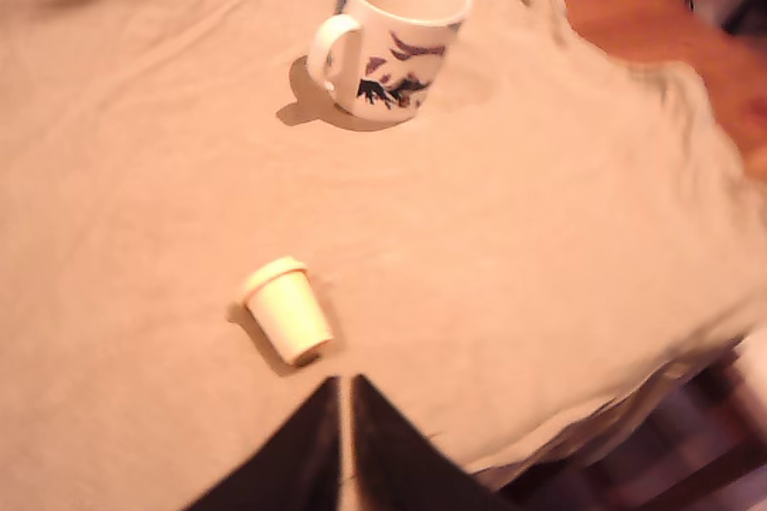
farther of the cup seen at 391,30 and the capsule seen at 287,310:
cup
